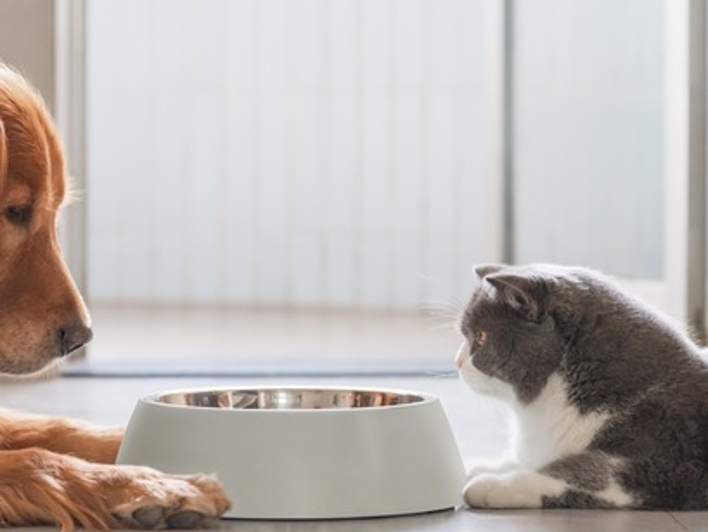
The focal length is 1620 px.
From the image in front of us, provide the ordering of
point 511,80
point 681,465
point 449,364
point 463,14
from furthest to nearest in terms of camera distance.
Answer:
point 463,14 → point 511,80 → point 449,364 → point 681,465

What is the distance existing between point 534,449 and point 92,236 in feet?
14.3

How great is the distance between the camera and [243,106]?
6.27 meters

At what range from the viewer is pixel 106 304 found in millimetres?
6346

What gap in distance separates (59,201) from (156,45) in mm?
4194

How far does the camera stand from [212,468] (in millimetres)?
2014

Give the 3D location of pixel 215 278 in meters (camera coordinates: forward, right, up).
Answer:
(6.31, -0.54, -0.05)

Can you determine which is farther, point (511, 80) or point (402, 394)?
point (511, 80)

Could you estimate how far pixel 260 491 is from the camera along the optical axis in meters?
2.01

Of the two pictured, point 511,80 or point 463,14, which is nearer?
point 511,80

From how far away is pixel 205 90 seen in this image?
6302mm

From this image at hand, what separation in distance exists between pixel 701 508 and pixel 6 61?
2.37m

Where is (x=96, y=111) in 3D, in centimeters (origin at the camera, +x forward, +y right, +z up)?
(638, -102, 61)

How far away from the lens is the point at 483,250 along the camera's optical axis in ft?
18.1

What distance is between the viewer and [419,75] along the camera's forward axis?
242 inches

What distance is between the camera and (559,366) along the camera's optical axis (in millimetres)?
2218

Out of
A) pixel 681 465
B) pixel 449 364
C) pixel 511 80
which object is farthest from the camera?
pixel 511 80

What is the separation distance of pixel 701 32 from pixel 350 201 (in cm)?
213

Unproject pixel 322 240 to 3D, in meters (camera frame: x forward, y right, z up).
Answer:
(6.20, -0.12, 0.10)

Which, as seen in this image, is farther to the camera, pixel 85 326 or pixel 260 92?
pixel 260 92

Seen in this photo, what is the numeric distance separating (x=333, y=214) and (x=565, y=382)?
13.2 feet

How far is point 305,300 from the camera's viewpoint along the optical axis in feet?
20.5

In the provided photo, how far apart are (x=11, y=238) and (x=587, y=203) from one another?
10.8 ft
